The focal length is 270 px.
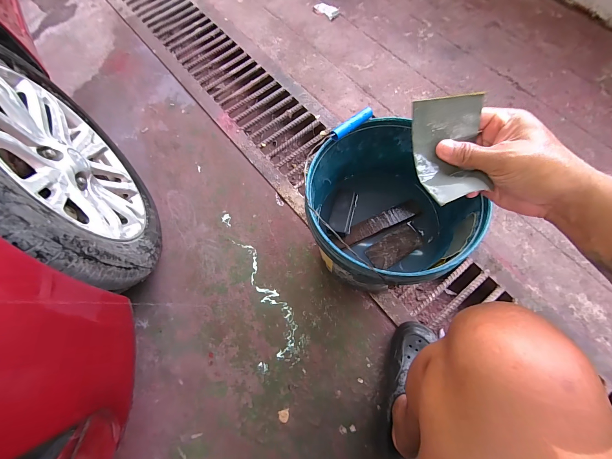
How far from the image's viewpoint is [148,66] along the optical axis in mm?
1080

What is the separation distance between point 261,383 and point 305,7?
1427 millimetres

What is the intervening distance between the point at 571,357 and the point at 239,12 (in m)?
1.492

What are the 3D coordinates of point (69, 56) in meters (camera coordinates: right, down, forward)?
(-1.006, -0.737, 1.146)

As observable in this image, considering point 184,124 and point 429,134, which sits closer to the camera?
point 429,134

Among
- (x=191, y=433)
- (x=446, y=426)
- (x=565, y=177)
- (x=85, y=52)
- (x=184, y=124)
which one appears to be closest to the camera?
(x=565, y=177)

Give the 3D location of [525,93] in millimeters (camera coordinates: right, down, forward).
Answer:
(773, -478, 948)

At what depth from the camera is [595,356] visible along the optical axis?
0.643 meters

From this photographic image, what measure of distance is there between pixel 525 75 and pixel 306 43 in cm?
82.8

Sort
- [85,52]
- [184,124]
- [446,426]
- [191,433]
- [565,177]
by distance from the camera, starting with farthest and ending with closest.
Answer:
[85,52], [184,124], [191,433], [446,426], [565,177]

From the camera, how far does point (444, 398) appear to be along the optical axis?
0.934 ft

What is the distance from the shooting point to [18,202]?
1.293ft

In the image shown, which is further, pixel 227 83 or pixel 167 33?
pixel 167 33

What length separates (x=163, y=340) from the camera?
29.78 inches

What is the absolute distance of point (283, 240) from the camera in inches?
31.28

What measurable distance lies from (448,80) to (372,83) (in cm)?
27.7

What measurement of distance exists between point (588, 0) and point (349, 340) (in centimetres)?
164.4

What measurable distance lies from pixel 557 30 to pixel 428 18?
50.8cm

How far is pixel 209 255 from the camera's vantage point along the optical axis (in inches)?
31.88

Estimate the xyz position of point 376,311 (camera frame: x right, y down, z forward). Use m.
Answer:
(0.184, 0.215, 0.706)

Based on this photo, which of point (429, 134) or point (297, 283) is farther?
point (297, 283)

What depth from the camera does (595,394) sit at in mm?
230

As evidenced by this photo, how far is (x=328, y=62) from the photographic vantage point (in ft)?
3.379
